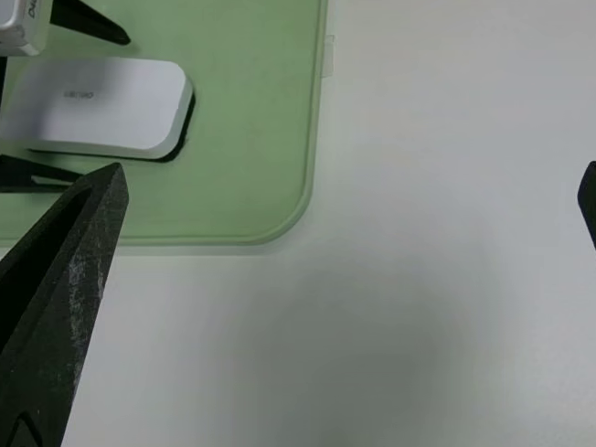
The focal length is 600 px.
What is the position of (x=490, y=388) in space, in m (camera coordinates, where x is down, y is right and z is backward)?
(0.075, 0.088, -0.271)

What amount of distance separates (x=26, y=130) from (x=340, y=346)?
0.238 metres

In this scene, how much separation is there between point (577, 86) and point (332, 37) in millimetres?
145

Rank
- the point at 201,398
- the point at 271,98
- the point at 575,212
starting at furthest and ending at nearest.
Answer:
1. the point at 271,98
2. the point at 201,398
3. the point at 575,212

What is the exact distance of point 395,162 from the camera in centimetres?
32.4

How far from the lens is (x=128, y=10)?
42.3 centimetres

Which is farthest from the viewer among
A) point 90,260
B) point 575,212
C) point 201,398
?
point 201,398

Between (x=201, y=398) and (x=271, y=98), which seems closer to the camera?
(x=201, y=398)

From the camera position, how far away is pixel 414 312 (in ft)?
0.962

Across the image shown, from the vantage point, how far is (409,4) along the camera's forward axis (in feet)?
1.176

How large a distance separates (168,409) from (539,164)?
0.753 ft

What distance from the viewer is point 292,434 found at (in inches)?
11.40

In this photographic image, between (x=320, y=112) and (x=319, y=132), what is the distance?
0.013 m

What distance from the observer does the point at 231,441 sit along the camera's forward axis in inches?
11.69

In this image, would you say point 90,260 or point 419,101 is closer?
point 90,260

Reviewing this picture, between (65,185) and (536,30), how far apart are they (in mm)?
281

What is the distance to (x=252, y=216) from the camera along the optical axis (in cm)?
33.6

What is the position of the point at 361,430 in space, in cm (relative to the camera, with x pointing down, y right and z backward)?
(9.7, 3.0, -28.1)

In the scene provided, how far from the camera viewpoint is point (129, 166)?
37.4 cm

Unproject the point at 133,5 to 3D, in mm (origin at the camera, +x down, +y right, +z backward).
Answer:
(-157, -119, -424)

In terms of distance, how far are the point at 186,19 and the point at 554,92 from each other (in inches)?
9.53

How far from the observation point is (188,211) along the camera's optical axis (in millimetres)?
350

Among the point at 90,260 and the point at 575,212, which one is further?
the point at 575,212
